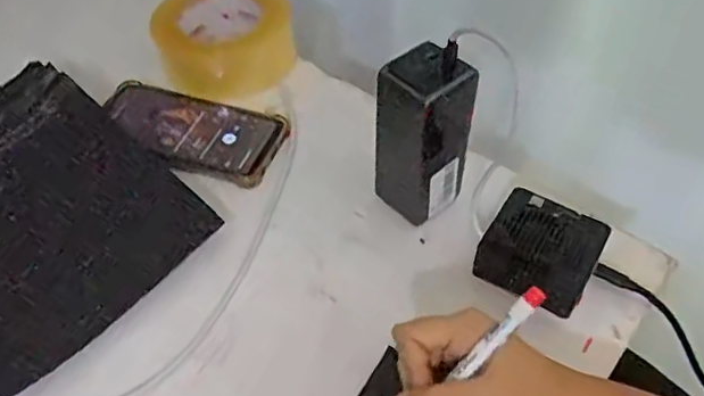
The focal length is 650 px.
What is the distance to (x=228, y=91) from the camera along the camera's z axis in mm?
623

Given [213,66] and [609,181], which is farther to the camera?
[609,181]

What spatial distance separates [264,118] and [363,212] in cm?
13.6

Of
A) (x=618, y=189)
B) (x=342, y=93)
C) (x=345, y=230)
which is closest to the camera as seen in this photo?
(x=345, y=230)

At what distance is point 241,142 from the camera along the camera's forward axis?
21.93 inches

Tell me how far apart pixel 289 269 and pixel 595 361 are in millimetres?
223

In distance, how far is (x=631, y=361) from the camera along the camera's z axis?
53.3cm

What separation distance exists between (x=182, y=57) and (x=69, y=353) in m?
0.286

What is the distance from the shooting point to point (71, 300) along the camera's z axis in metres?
0.461

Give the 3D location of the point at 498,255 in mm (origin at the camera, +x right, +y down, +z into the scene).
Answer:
(105, 41, 462)

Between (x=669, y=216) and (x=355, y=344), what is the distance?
0.416 metres

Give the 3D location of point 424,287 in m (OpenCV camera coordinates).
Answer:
(0.052, 0.064, 0.466)

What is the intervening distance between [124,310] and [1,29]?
421 mm

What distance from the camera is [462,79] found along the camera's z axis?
0.423 metres

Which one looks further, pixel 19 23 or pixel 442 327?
pixel 19 23

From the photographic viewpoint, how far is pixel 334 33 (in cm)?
85.0

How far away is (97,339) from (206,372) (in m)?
0.079

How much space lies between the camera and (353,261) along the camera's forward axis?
0.481 metres

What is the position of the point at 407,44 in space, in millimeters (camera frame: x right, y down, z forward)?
(70, -193, 820)

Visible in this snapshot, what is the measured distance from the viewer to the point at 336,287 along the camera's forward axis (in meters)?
0.470

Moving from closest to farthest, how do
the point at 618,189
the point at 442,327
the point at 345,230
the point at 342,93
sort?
1. the point at 442,327
2. the point at 345,230
3. the point at 342,93
4. the point at 618,189

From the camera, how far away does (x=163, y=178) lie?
0.525 metres
